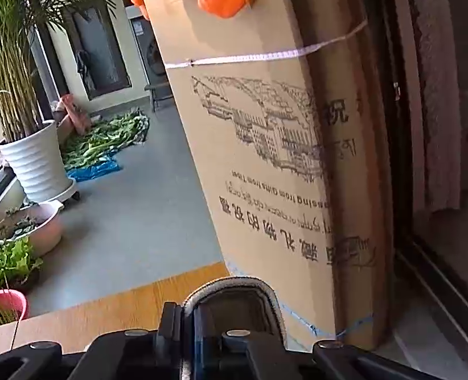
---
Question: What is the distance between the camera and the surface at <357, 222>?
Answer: 29.8 inches

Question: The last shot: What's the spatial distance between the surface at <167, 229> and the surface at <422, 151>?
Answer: 38.9 inches

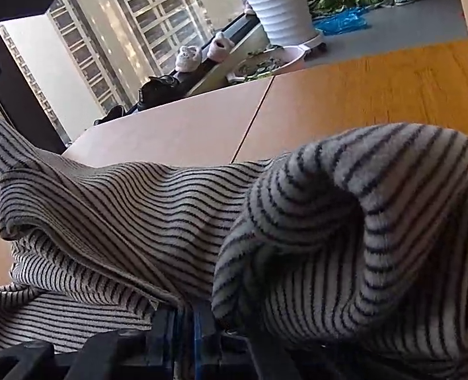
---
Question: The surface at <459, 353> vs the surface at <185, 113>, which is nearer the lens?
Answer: the surface at <459, 353>

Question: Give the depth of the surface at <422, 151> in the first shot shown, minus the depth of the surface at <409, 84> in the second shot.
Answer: 33.2 inches

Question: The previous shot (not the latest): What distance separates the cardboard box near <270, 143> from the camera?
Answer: 29.4 inches

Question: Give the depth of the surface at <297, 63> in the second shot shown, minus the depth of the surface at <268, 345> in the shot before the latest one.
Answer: 60.0 inches

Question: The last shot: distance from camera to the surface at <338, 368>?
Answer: 3.1 inches

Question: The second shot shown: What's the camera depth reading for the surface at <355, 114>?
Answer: 11.8 inches

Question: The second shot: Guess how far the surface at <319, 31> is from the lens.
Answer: 81.2 inches

